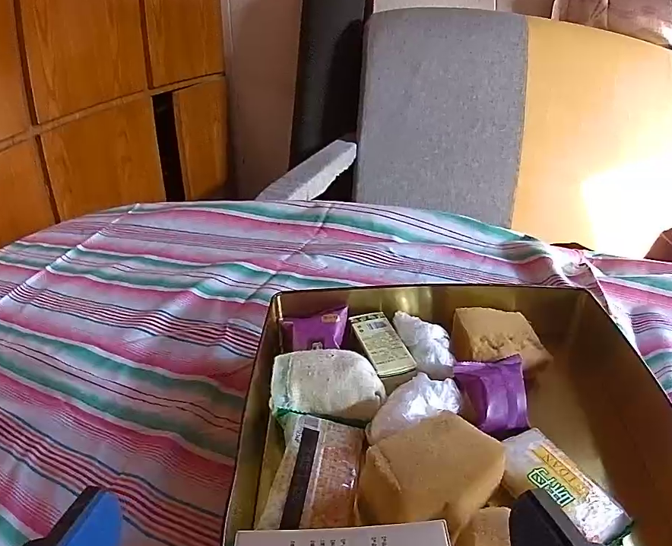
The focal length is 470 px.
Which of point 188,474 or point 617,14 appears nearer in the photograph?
point 188,474

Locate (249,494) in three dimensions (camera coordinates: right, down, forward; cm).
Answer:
(-4.5, 11.5, 22.2)

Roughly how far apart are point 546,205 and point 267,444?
3.003 ft

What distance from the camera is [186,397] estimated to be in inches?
13.37

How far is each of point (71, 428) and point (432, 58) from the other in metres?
1.008

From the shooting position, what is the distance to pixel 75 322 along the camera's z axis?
0.440 metres

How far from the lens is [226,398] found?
1.108 feet

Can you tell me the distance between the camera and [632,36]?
0.878 meters

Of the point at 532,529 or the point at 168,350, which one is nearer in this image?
the point at 532,529

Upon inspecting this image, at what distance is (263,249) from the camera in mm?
558

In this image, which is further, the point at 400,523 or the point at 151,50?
the point at 151,50

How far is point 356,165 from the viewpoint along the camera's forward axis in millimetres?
1107

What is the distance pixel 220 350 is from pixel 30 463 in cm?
18.7

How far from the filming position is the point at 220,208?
2.117 feet

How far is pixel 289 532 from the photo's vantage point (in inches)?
7.17

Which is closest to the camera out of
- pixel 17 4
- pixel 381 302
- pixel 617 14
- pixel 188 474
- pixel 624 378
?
pixel 188 474

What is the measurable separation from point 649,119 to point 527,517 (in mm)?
1079

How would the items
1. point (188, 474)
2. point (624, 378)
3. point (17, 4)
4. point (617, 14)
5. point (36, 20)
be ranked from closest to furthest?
point (188, 474) → point (624, 378) → point (17, 4) → point (36, 20) → point (617, 14)

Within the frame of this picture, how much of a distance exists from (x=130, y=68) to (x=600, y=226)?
114.8cm

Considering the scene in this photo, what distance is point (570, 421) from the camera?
1.009 ft

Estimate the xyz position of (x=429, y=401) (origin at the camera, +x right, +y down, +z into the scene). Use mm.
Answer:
(60, 79, 282)

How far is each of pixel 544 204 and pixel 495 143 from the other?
173 millimetres

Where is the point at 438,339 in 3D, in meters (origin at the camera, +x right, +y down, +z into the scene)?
(0.078, 0.050, 0.350)
